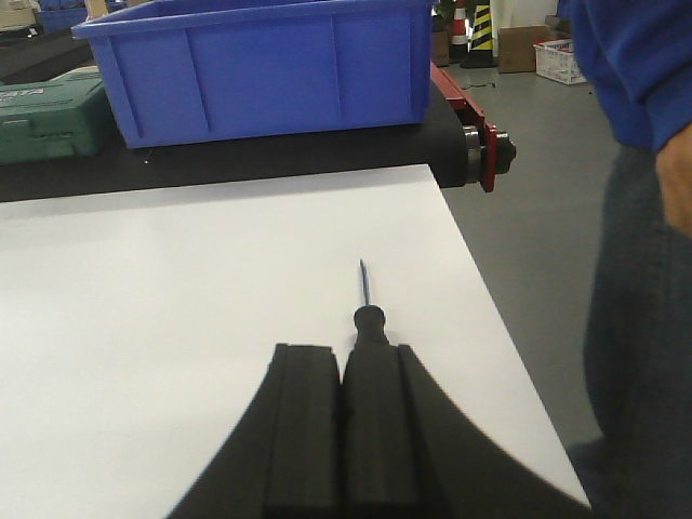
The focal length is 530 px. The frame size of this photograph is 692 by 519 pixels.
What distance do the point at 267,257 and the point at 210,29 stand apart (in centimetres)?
33.9

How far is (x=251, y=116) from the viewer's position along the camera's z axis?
0.767 metres

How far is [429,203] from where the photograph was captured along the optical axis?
63.8 centimetres

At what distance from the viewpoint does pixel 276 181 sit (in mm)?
747

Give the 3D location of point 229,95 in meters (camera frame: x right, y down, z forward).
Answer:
(-0.163, -0.206, 0.752)

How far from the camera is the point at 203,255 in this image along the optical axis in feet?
1.901

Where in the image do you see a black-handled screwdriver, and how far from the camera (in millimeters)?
[367,320], 414 millimeters

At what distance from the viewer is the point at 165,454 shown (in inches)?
13.63

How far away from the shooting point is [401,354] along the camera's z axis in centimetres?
10.6

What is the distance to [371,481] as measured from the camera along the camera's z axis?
0.246 ft

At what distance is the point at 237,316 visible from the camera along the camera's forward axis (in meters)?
0.475

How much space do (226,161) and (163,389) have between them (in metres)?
0.436

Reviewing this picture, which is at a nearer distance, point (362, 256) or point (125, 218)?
point (362, 256)

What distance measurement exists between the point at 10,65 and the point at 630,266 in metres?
1.306

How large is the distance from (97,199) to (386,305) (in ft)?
1.585

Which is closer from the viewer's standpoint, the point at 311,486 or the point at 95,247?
the point at 311,486

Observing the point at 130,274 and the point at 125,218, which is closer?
the point at 130,274

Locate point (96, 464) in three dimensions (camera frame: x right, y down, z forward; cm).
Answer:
(-15.9, 14.1, 34.4)
